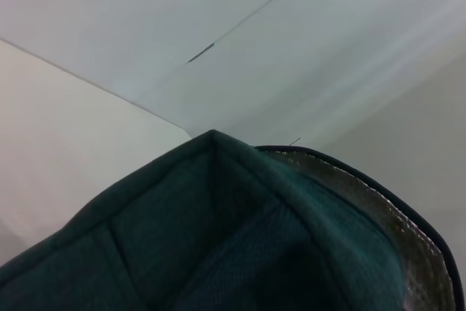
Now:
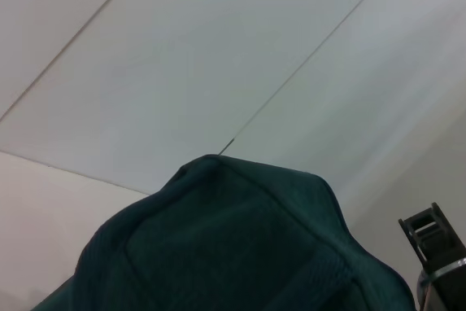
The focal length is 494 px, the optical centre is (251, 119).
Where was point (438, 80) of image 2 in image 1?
[439, 24]
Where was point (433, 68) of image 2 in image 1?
[439, 10]
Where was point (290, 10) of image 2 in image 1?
out of view
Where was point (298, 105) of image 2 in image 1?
[294, 19]
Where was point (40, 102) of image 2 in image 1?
out of view
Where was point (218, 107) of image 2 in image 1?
[204, 0]
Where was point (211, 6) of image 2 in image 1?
out of view
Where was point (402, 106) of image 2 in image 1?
[395, 45]
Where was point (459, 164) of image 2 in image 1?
[429, 117]
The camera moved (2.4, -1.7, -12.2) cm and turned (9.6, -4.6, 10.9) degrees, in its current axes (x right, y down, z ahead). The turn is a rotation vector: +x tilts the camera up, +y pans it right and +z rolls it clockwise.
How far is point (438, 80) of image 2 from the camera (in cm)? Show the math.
Match in image 1: (439, 24)
Lens distortion: small
Without the rotation = (439, 24) rotated by (-9.6, 4.6, -10.9) degrees = (467, 68)
Disparity in x = 467 − 438 = 29 px
Pixels from centre = 467 − 251 = 216 px
Depth = (focal length × move right − pixels from centre × move ahead) ÷ disparity = (494 × 2.4 − 216 × (-12.2)) ÷ 29 = (1185.6 − (-2635.2)) ÷ 29 = 3820.8 ÷ 29 = 131.8 cm
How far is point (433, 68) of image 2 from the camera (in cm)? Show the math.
Match in image 1: (439, 10)
Lens distortion: small
Without the rotation = (439, 10) rotated by (-9.6, 4.6, -10.9) degrees = (463, 55)
Disparity in x = 463 − 433 = 30 px
Pixels from centre = 463 − 251 = 212 px
Depth = (focal length × move right − pixels from centre × move ahead) ÷ disparity = (494 × 2.4 − 212 × (-12.2)) ÷ 30 = (1185.6 − (-2586.4)) ÷ 30 = 3772 ÷ 30 = 125.7 cm
